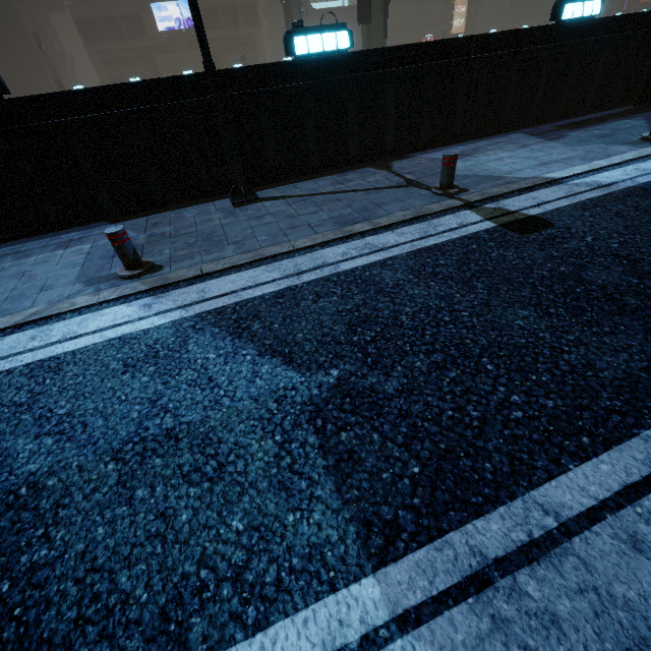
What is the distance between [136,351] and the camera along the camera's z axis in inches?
124

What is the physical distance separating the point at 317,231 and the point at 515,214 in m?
2.81

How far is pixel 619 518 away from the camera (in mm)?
1685

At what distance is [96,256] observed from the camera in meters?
4.99

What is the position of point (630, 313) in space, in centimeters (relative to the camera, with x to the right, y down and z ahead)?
(264, -10, 282)

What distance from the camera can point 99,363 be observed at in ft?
10.0

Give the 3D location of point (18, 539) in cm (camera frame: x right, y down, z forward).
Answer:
(-181, 126, 192)

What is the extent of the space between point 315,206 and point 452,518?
16.5ft

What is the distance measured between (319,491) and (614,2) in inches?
4963

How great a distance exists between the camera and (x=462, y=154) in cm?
723

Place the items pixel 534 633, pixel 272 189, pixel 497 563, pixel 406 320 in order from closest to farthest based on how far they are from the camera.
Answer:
pixel 534 633
pixel 497 563
pixel 406 320
pixel 272 189

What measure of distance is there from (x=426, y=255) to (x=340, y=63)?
4.94 m

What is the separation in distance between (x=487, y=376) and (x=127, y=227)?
20.5ft

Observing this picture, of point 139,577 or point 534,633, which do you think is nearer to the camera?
point 534,633

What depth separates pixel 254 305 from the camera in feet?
11.6

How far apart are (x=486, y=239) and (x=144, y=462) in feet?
14.1

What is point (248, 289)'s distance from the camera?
3.79 meters

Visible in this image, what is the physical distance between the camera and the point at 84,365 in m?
3.06

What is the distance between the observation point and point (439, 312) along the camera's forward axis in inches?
122

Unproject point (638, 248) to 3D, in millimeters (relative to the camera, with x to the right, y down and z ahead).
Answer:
(3451, -847, 3592)

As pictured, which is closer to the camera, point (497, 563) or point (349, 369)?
point (497, 563)

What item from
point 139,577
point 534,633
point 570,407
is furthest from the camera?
point 570,407

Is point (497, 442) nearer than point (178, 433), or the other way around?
point (497, 442)
